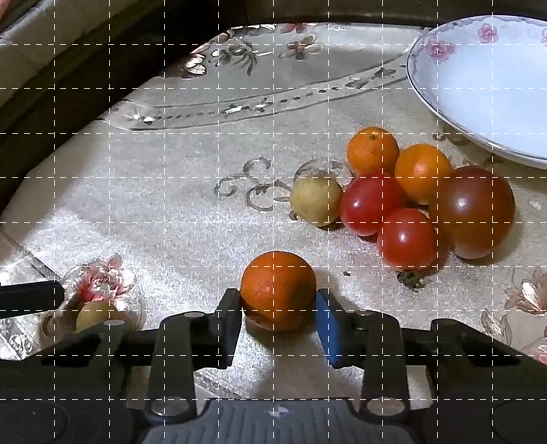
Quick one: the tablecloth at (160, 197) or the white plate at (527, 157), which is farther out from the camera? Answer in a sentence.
The farther one is the tablecloth.
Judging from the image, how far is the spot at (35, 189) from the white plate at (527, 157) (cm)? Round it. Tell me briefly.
Close to 36 cm.
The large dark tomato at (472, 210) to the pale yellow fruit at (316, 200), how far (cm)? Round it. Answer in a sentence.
It's about 8 cm.
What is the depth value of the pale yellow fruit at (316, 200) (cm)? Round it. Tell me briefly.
19 cm.
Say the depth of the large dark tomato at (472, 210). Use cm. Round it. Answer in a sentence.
It's about 14 cm away.
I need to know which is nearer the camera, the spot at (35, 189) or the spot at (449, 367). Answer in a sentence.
The nearer one is the spot at (449, 367).
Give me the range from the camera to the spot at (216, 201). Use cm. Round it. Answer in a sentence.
It's about 23 cm away.
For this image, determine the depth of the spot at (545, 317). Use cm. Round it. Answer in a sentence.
It's roughly 13 cm from the lens.
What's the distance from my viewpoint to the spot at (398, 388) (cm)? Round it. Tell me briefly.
About 6 cm from the camera.
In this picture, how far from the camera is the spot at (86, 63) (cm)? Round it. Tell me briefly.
Roughly 32 cm.
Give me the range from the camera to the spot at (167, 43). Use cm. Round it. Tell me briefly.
Somewhere near 39 cm.
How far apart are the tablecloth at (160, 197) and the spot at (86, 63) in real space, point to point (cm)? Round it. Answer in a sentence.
The distance is about 20 cm.
